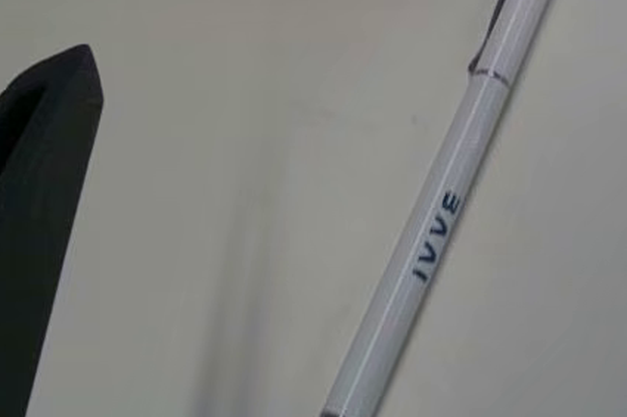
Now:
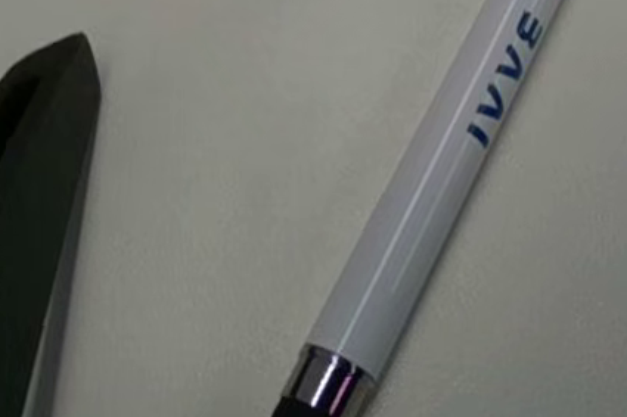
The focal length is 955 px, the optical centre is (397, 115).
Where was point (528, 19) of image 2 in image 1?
[449, 196]
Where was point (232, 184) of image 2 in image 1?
[274, 314]
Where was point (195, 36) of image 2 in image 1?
[245, 217]
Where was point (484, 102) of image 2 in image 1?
[422, 253]
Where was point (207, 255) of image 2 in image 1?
[262, 360]
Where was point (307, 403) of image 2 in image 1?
out of view
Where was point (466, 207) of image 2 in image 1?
[419, 317]
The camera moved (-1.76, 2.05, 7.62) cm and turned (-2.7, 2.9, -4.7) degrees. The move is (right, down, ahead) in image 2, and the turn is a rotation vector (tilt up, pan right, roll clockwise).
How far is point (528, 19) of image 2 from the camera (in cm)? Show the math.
Same point in image 1: (449, 196)
Lens distortion: small
With the camera's turn undone = (449, 196) rotated by (2.7, -2.9, 4.7) degrees = (396, 153)
Shift in y = 153 - 19 = 134 px
Pixels from centre = 153 - 115 = 38 px
Depth = (focal length * move down - pixels from centre * move ahead) / shift = (955 * 2.05 - 38 * 7.62) / 134 = (1957.75 - 289.56) / 134 = 1668.19 / 134 = 12.4 cm
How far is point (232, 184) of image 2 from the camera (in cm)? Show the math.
Same point in image 1: (274, 314)
Lens distortion: small
With the camera's turn undone = (274, 314) rotated by (2.7, -2.9, 4.7) degrees = (212, 256)
Shift in y = 256 - 184 = 72 px
Pixels from centre = 256 - 115 = 141 px
Depth = (focal length * move down - pixels from centre * move ahead) / shift = (955 * 2.05 - 141 * 7.62) / 72 = (1957.75 - 1074.42) / 72 = 883.33 / 72 = 12.3 cm
